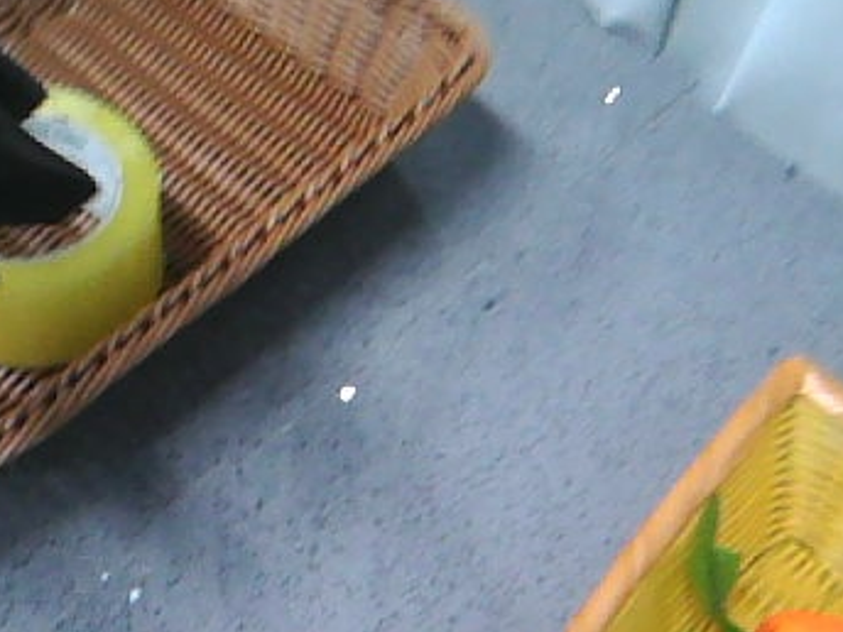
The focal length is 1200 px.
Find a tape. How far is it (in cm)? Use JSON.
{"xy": [50, 304], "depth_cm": 45.7}
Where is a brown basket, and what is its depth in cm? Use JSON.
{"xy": [280, 55], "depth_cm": 60.6}
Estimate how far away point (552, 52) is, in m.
0.65
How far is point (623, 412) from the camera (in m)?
0.54
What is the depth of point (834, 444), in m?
0.47
